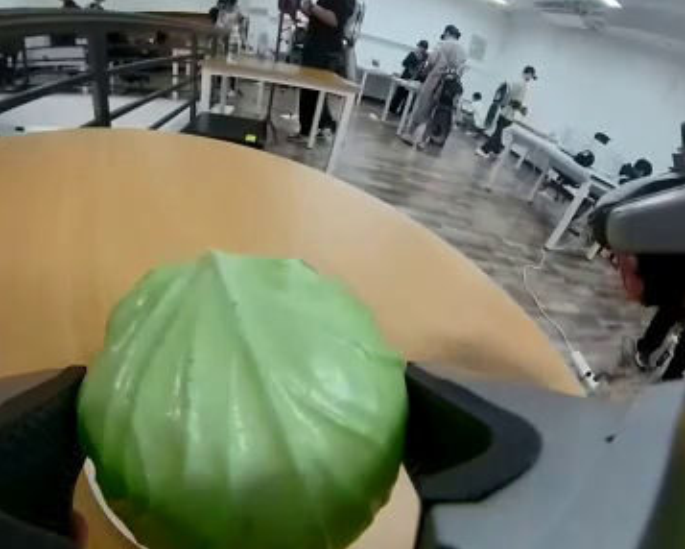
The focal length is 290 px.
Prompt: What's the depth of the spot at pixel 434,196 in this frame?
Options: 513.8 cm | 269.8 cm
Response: 269.8 cm

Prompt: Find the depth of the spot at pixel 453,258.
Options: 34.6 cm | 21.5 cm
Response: 34.6 cm

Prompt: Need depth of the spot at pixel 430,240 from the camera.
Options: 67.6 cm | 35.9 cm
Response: 35.9 cm

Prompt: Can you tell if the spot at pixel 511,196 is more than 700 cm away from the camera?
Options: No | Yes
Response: No

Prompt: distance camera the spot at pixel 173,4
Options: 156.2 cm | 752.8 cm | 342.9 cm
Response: 342.9 cm

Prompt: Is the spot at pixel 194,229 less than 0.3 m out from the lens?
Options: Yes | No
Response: Yes

